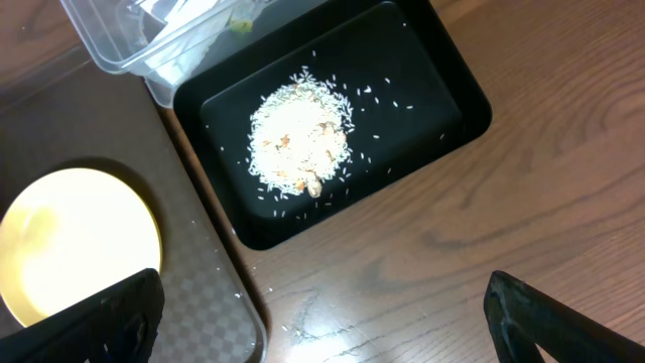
Prompt: How far do I shift left or right to line up with the black tray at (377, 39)?
Response: Looks like 6.0cm to the right.

Prompt: Left or right: which way must the jaws travel to line up with the round yellow plate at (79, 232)?
Response: Left.

Prompt: Report the distance the black tray lies ahead of the fingertips along the gripper's heading.
Response: About 31.1cm, forward only.

Prompt: From where this photo was taken, how far away is the round yellow plate?
Response: About 36.3cm.

Prompt: Is the black tray higher or lower than the gripper's aim point in the wrist camera, and by what distance?
Response: Move 6.3cm up.

